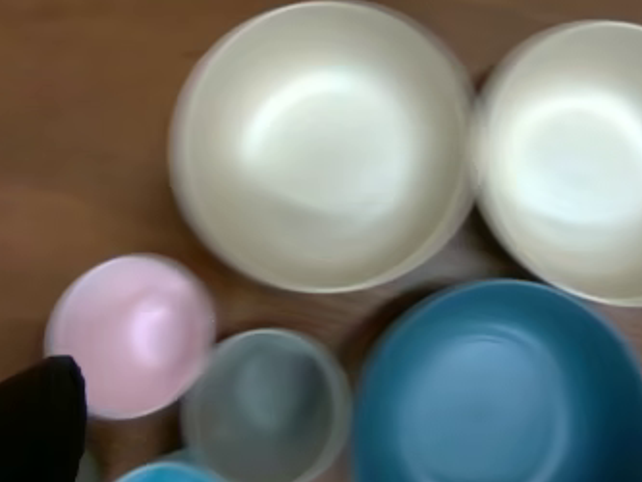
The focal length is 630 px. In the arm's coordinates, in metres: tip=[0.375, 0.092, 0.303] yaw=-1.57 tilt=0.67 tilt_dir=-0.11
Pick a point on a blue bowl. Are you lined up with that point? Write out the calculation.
Blue bowl: at (506, 417)
Spot straight below the gripper: (351, 319)
Error right in the image ≈ 0.098 m
Error up in the image ≈ -0.060 m
Image right, in the arm's axes = (cos(yaw), sin(yaw)) = (cos(-1.57), sin(-1.57)) = (0.001, -1.000)
Image up, in the arm's axes = (-sin(yaw), cos(yaw)) = (1.000, 0.001)
Move = error right × image right + error up × image up = 0.098 × (0.001, -1.000) + (-0.060) × (1.000, 0.001) = (-0.060, -0.098) m
New position = tip + move = (0.375, 0.092) + (-0.060, -0.098) = (0.315, -0.006) m
Distance to move = √((-0.060)² + (-0.098)²) = 0.115 m
Lined up (within 0.02 m)? 0.115 ≥ 0.02, so no
